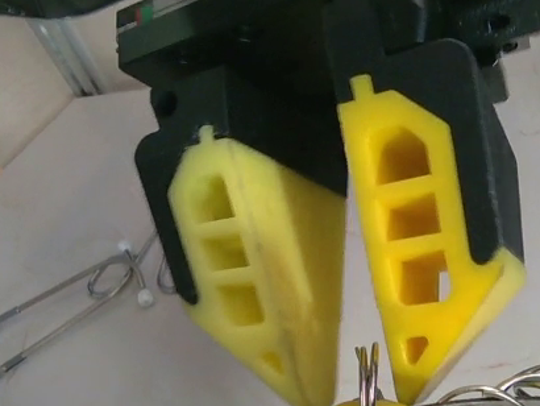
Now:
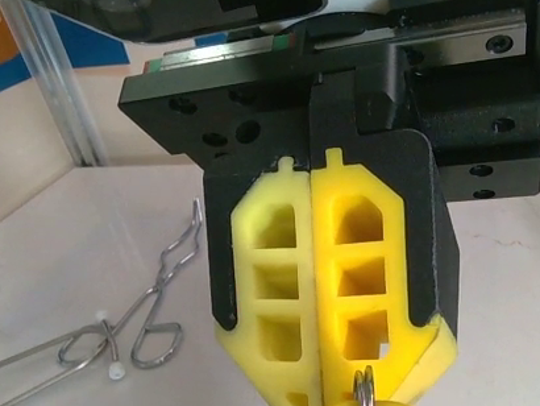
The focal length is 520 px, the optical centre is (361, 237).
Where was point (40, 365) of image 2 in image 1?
[72, 298]
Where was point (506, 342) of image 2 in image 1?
[534, 236]
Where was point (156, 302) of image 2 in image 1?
hidden
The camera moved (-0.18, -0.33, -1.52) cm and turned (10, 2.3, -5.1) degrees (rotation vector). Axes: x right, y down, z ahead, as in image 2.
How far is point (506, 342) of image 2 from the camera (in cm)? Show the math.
Same point in image 1: (534, 236)
Lens distortion: small
Without the rotation = (534, 236) rotated by (-10, -2.3, 5.1) degrees = (509, 342)
Parallax in x = 509 - 506 = 3 px, too small to triangulate
Estimated depth ≈ 38.7 cm
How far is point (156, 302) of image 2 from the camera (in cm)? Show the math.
Same point in image 1: hidden, so can't triangulate
Estimated depth ≈ 47.3 cm
